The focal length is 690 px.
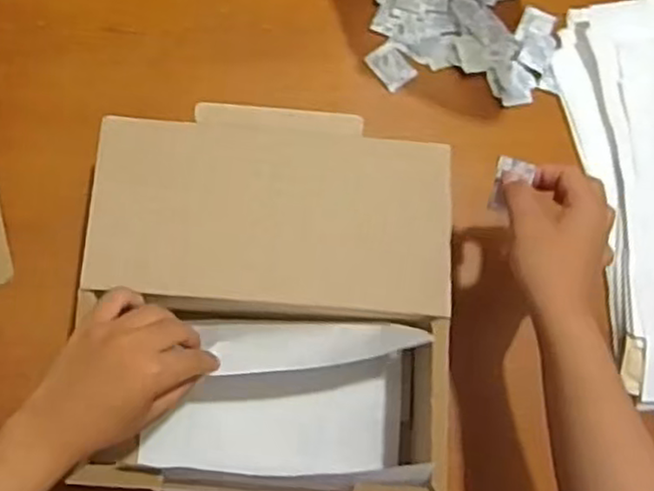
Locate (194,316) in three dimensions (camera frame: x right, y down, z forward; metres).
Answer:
(-0.103, 0.055, 0.514)

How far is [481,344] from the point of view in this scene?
611 millimetres

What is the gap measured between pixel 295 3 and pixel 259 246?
0.256 meters

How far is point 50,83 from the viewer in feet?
1.974

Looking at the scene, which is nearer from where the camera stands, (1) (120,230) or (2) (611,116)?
(1) (120,230)

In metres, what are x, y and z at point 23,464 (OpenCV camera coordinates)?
(-0.180, 0.129, 0.379)

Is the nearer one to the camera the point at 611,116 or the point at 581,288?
the point at 581,288

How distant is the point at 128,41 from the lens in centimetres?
63.3

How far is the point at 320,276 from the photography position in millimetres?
530

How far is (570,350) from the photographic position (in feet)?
1.485

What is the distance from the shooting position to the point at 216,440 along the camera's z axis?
1.802ft

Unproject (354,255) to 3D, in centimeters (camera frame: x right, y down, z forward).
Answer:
(1.9, 1.0, 53.1)

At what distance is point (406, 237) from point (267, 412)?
18.3cm

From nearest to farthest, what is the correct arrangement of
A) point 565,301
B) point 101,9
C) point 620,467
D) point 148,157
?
point 620,467, point 565,301, point 148,157, point 101,9

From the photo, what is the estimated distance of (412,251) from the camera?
52.5cm

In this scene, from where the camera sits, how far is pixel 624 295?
618mm

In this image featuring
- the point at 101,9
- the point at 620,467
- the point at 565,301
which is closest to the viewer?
the point at 620,467

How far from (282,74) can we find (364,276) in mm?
226

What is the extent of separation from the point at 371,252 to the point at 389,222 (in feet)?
0.088

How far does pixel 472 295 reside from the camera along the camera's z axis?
2.016 feet

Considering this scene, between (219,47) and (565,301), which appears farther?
(219,47)

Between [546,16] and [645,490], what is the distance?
1.452 ft

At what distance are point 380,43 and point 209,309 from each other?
0.979ft
